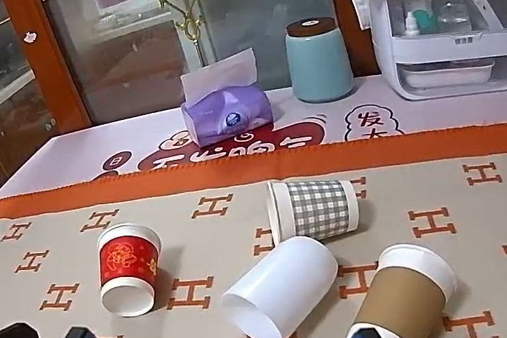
> In a mirror-image copy of this photo, is the brown paper cup near (405, 299) to the right or left of the red cup near (128, 267)?
Left
> To move the red cup near (128, 267) farther from the frame's centre, would a right or left pan of the camera help?
Right
> If I add a logo on one half, which half makes it overlap the brown paper cup near (405, 299), right or left?
Right
